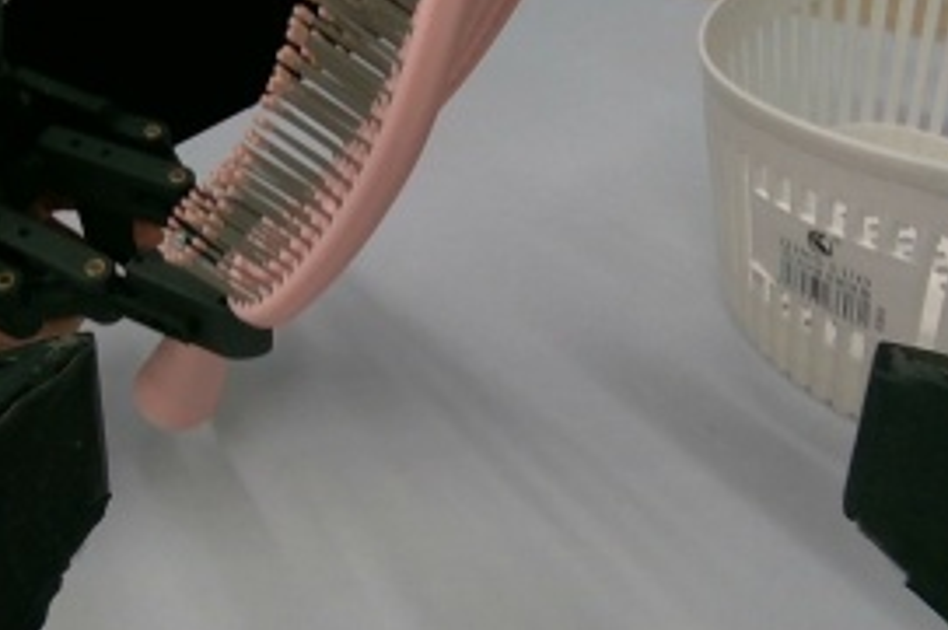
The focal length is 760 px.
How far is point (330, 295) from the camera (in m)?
0.353
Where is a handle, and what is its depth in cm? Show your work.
Location: (183, 372)
Opposite edges: (138, 371), (216, 402)
Apparent size = √((216 - 138)² + (402 - 371)²) = 84 px
Real size ≈ 2.9 cm
Distance = focal length × real size / apparent size = 760 × 2.9 / 84 = 26.2 cm
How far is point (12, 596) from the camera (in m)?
0.068
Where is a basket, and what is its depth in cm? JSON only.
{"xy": [921, 47], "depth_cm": 25.4}
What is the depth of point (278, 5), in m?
1.045
